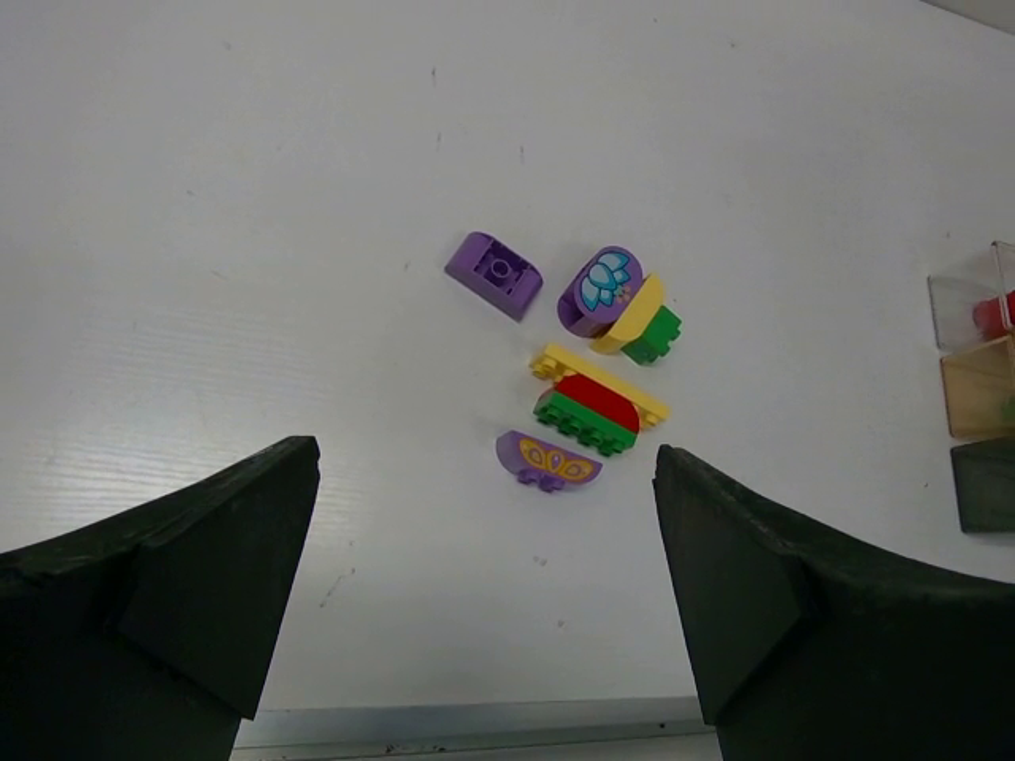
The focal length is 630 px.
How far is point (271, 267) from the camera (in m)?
0.389
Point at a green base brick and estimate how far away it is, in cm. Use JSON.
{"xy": [559, 411], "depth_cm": 39.4}
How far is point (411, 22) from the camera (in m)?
0.468
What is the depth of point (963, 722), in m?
0.054
